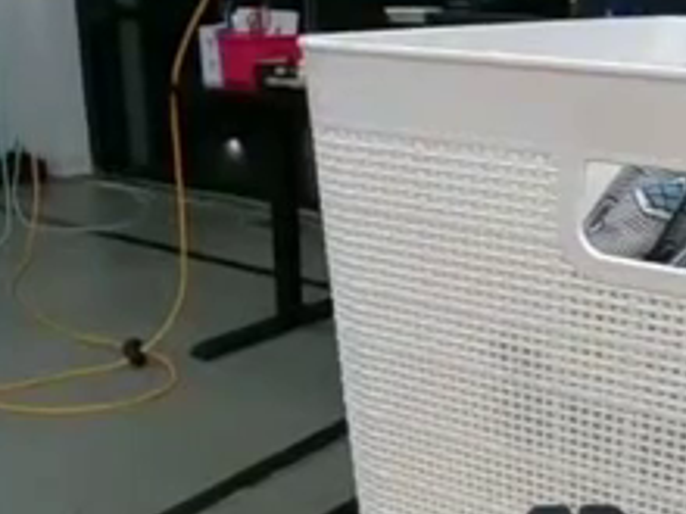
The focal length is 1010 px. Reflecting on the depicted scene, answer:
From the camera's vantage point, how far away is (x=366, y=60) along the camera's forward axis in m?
0.265

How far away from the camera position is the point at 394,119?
0.875 ft

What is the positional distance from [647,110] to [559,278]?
48mm

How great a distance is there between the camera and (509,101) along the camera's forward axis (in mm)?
244

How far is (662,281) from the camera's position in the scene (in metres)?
0.232

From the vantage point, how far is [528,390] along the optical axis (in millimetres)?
265

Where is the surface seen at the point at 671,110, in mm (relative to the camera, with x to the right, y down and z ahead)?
(72, -32, 219)

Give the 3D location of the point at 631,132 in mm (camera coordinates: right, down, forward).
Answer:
(65, -28, 226)

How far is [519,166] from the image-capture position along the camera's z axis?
9.73 inches

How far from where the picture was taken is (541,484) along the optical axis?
27.0 cm

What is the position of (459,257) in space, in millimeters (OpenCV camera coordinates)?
(31, 0, 266)

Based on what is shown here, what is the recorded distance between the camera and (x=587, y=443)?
257 millimetres

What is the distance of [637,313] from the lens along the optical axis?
238mm
